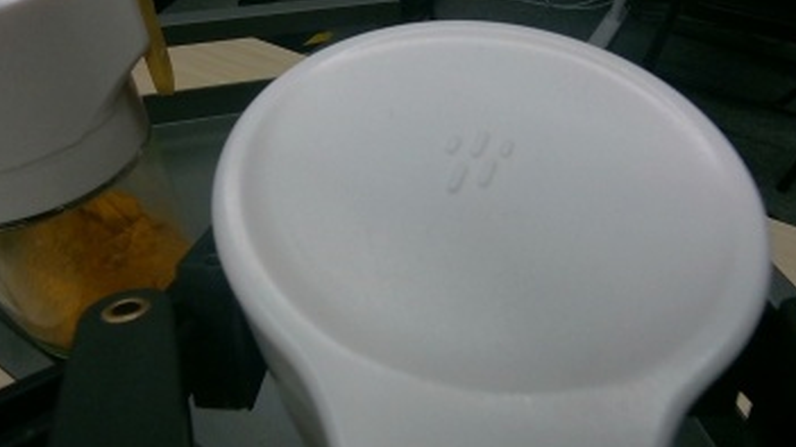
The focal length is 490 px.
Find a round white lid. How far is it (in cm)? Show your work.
Pixel: (486, 203)
Endpoints: (216, 235), (767, 235)
Span in the image = 767 - 216 = 551 px
Actual span ~ 7.9 cm
Distance = focal length * actual span / span in the image = 490 * 7.9 / 551 = 7.0 cm
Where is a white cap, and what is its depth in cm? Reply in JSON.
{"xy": [21, 112], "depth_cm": 9.9}
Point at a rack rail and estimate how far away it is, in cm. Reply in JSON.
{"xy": [268, 14], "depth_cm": 24.5}
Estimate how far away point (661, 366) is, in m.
0.059
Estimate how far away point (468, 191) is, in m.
0.076
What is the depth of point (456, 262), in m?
0.069
